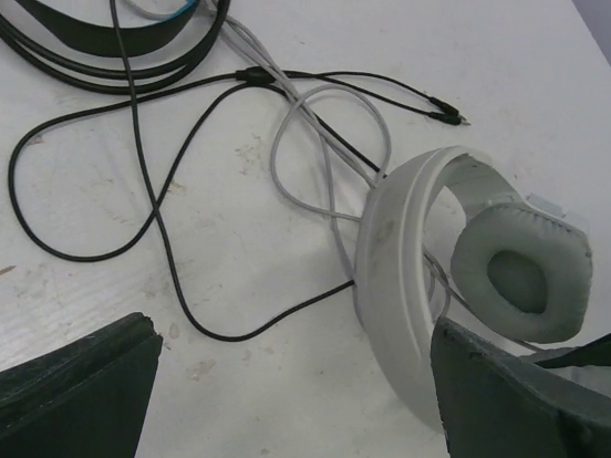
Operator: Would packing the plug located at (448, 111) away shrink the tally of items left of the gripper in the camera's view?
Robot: no
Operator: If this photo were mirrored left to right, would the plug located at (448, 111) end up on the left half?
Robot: yes
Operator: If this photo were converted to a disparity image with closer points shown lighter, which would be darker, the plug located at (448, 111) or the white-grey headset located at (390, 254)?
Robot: the plug
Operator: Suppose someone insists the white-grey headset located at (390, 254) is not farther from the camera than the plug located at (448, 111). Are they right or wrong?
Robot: right
